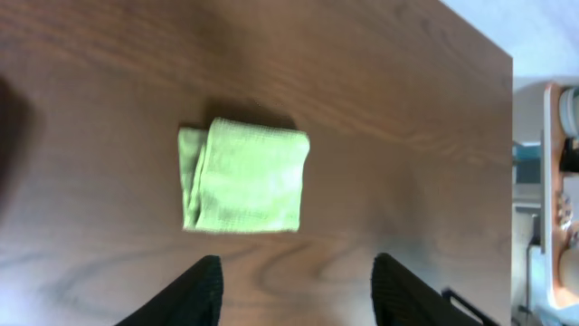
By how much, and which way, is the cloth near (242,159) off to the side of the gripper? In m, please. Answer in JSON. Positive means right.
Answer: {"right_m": -0.054}
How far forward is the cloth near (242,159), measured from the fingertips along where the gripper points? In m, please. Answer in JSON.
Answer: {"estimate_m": 0.216}
